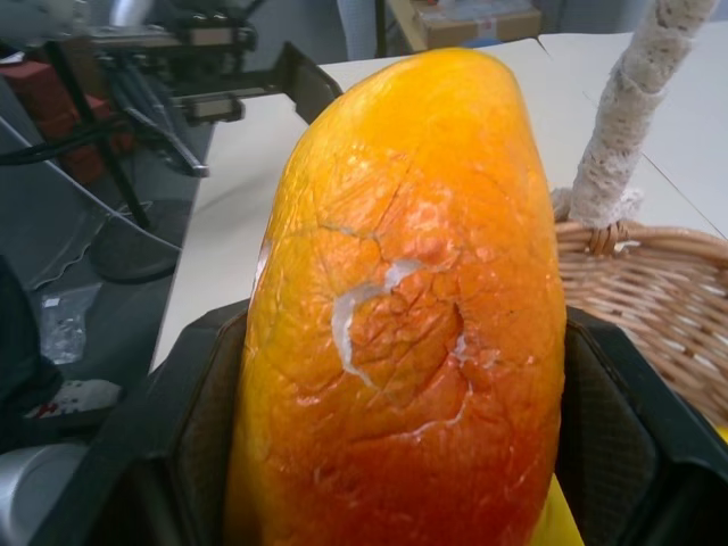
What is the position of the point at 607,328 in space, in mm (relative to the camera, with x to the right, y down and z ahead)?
(40, 9, 72)

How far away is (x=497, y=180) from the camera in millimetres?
66

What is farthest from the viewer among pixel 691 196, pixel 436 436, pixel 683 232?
pixel 691 196

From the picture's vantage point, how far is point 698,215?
13.46 inches

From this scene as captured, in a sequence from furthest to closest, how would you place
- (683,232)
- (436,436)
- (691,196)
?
(691,196), (683,232), (436,436)

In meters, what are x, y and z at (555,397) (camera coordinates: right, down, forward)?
(0.029, 0.019, 0.066)

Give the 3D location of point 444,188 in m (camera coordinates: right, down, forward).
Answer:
(0.012, -0.012, 0.063)

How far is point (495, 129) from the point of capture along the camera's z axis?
7.0 centimetres

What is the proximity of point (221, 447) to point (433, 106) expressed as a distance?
6.0 cm

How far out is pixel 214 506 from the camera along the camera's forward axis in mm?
62

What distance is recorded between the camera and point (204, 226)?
0.358 metres

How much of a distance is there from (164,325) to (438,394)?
26.9 cm

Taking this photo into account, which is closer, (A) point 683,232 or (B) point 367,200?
(B) point 367,200

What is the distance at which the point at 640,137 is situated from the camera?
15.4 centimetres

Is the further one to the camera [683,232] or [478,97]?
[683,232]

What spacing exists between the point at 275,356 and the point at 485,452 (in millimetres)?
31

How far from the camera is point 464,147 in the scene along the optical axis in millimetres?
67

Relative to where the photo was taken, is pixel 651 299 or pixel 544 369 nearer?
pixel 544 369

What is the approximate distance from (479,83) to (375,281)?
0.040 meters

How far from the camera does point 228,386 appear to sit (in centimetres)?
6.8

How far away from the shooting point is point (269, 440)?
61mm
